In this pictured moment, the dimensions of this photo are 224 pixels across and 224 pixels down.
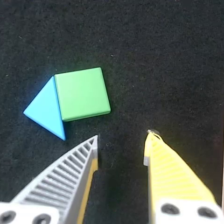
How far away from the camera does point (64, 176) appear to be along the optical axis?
9.6 cm

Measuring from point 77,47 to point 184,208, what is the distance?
138 mm

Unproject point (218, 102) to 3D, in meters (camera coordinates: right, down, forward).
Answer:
(0.086, -0.008, 0.173)

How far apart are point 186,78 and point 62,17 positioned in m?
0.114

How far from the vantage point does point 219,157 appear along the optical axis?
0.536 feet

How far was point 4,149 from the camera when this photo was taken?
5.78 inches

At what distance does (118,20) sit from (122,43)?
0.022 meters

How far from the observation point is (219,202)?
156 millimetres

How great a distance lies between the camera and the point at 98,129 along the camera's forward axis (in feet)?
0.515

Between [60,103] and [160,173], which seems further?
[60,103]

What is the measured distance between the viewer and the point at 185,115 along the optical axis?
168 mm

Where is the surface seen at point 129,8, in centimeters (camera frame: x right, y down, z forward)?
(1.5, -9.0, 18.3)

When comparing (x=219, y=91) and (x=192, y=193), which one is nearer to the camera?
(x=192, y=193)

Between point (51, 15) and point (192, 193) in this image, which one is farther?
point (51, 15)

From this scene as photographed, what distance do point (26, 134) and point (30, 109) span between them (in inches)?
0.72

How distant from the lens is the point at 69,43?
0.170m

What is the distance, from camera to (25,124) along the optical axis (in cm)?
15.2
